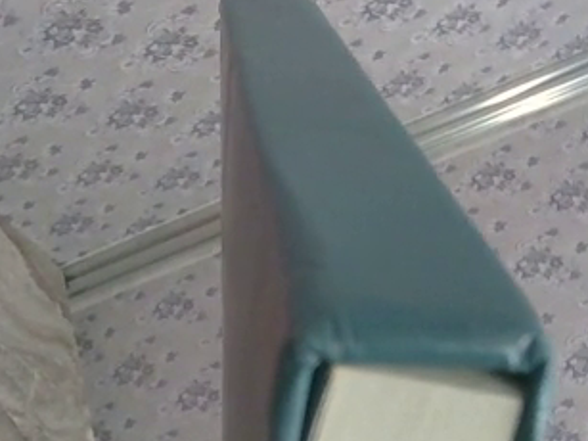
Camera-to-spot at pixel column 58, row 307 range, in cm? Return JSON.
Answer:
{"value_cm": 78.5}
Which of the spot at pixel column 230, row 27 and the spot at pixel column 108, row 280 is the camera farther from? Return JSON.
Answer:
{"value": "spot at pixel column 108, row 280"}
How far away from the viewer does the spot at pixel column 207, row 232 sit, in cm? Return JSON.
Answer:
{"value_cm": 88.2}
Can you tell how far the spot at pixel column 179, row 219 is from the camera, in cm? Return JSON.
Answer:
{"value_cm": 88.0}
What's the distance from my viewpoint to the spot at pixel column 420, row 83, in cm? Return JSON.
Answer:
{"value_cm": 82.3}
What's the distance from my viewpoint to the spot at pixel column 500, row 10, in cm? Return JSON.
Answer:
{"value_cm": 77.1}
